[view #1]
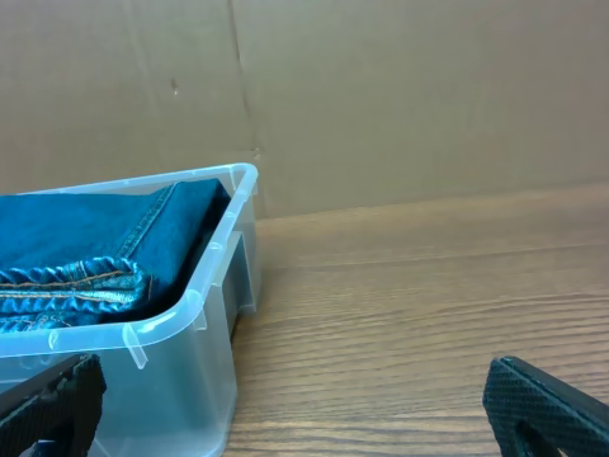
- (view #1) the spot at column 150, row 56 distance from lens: 22.3in
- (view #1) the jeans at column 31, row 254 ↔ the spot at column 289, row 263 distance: 11.2in
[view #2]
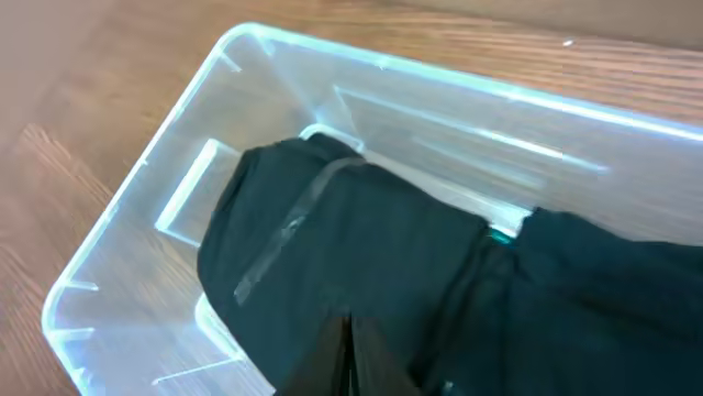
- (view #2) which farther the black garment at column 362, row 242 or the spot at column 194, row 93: The spot at column 194, row 93
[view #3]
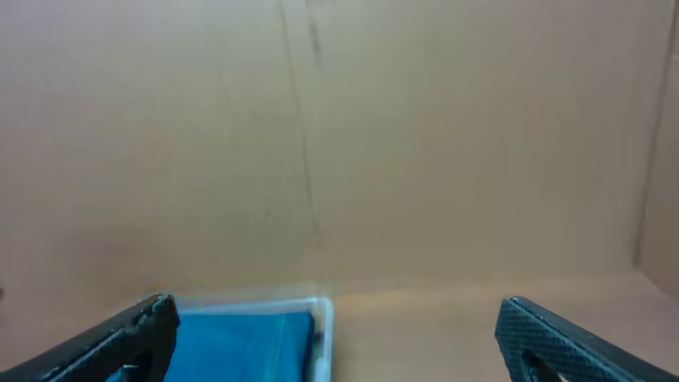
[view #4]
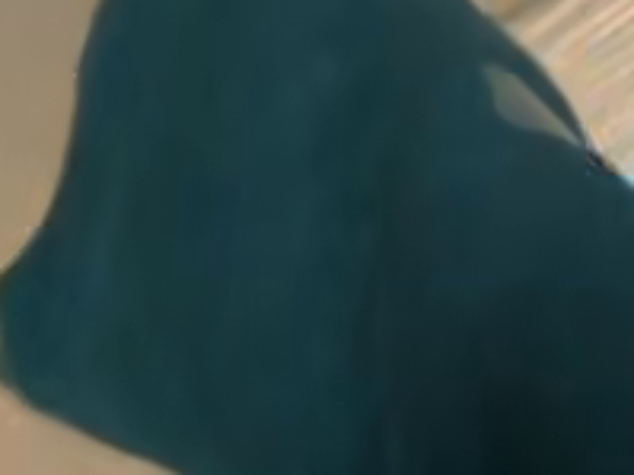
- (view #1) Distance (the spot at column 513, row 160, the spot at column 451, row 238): 7.2in
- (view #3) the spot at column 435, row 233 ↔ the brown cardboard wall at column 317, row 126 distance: 13.4in
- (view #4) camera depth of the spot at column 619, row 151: 17.6in
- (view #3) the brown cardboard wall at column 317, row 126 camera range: 25.8in
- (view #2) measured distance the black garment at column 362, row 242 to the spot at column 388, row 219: 0.8in
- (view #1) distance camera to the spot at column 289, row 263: 20.5in
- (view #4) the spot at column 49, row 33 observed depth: 16.8in
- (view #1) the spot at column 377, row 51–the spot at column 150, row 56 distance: 12.3in
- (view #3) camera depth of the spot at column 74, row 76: 24.5in
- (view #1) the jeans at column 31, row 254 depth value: 12.3in
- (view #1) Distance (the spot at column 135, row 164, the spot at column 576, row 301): 23.4in
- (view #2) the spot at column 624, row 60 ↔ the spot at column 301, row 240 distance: 12.2in
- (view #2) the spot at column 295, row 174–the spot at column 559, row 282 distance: 7.2in
